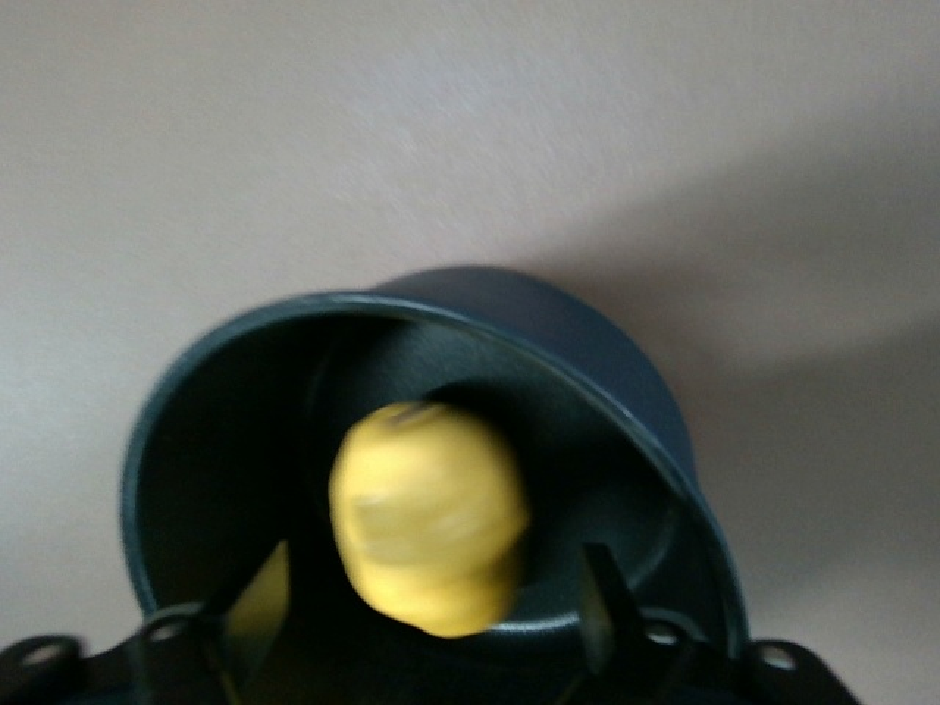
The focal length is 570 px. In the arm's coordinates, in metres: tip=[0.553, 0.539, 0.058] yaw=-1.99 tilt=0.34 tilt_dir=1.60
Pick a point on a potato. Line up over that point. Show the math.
Potato: at (429, 517)
Going straight down, the gripper lands at: (437, 560)
Gap right in the picture ≈ -0.003 m
Gap up in the picture ≈ 0.013 m
Picture right, in the arm's axes = (cos(yaw), sin(yaw)) = (cos(-1.99), sin(-1.99)) = (-0.407, -0.913)
Picture up, in the arm's axes = (-sin(yaw), cos(yaw)) = (0.913, -0.407)
Move = gap right · picture right + gap up · picture up = -0.003 · (-0.407, -0.913) + 0.013 · (0.913, -0.407) = (0.013, -0.003) m
Target = tip + move = (0.553, 0.539) + (0.013, -0.003) = (0.566, 0.536) m
Distance to move = √(0.013² + (-0.003)²) = 0.013 m
Lined up already (within 0.02 m)? 0.013 < 0.02, so yes
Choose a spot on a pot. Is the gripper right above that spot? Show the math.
Pot: at (648, 426)
Going straight down, the gripper lands at: (437, 560)
Gap right in the picture ≈ 0.055 m
Gap up in the picture ≈ 0.056 m
Picture right, in the arm's axes = (cos(yaw), sin(yaw)) = (cos(-1.99), sin(-1.99)) = (-0.407, -0.913)
Picture up, in the arm's axes = (-sin(yaw), cos(yaw)) = (0.913, -0.407)
Move = gap right · picture right + gap up · picture up = 0.055 · (-0.407, -0.913) + 0.056 · (0.913, -0.407) = (0.029, -0.073) m
Target = tip + move = (0.553, 0.539) + (0.029, -0.073) = (0.582, 0.466) m
Distance to move = √(0.029² + (-0.073)²) = 0.079 m
Lined up (within 0.02 m)? 0.079 ≥ 0.02, so no
